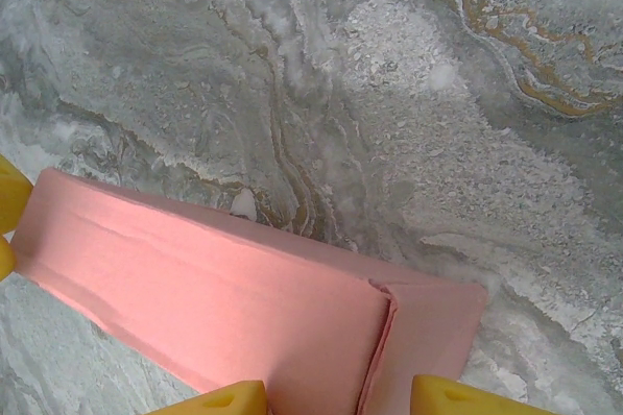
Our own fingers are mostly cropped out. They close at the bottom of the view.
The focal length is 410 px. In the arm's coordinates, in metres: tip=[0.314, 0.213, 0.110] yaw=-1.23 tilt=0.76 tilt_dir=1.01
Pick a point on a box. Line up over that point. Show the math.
Box: pixel (209, 295)
Spot straight below the gripper: (339, 397)
Offset right in the image ≈ -0.032 m
Offset up in the image ≈ 0.024 m
Image right, in the arm's axes = (cos(yaw), sin(yaw)) = (cos(-1.23), sin(-1.23)) = (0.334, -0.942)
Image up, in the arm's axes = (-sin(yaw), cos(yaw)) = (0.942, 0.334)
Move = offset right * image right + offset up * image up = -0.032 * (0.334, -0.942) + 0.024 * (0.942, 0.334) = (0.012, 0.038) m
Target = tip + move = (0.314, 0.213) + (0.012, 0.038) = (0.326, 0.251) m
Length of the move = sqrt(0.012^2 + 0.038^2) = 0.040 m
Already lined up (within 0.02 m)? 0.040 >= 0.02, so no
